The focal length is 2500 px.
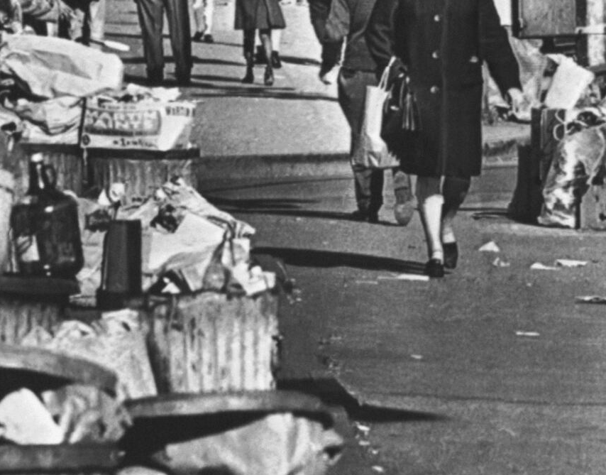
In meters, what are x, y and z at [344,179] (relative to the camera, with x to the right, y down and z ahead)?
(0.28, -0.40, 17.14)

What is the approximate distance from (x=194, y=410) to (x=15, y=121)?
5663 mm

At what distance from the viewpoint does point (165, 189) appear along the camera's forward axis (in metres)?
9.18

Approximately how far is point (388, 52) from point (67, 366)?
24.1 ft

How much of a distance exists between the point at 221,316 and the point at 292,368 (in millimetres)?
3213

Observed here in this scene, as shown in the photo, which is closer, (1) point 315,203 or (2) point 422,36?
(2) point 422,36

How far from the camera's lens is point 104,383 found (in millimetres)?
5270

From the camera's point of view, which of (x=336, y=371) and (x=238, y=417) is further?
(x=336, y=371)

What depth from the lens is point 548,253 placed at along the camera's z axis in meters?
13.5

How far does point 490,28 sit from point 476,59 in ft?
0.60

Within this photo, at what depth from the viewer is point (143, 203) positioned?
366 inches

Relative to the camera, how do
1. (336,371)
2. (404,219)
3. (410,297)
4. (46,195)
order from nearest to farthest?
(46,195) < (336,371) < (410,297) < (404,219)

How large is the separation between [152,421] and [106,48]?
51.4 ft

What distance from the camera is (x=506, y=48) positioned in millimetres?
12274

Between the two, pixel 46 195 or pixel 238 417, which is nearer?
pixel 238 417

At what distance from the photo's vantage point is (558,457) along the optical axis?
842cm

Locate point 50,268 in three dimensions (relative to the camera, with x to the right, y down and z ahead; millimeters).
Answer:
(-703, 85, 6934)

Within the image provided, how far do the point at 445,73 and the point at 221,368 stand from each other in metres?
5.68

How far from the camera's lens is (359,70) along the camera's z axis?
46.2 feet

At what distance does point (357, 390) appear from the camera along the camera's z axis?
9565 mm

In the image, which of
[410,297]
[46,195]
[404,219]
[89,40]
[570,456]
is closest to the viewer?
[46,195]

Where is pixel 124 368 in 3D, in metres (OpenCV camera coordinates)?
(-0.44, 0.32, 6.19)

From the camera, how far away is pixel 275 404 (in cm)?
528
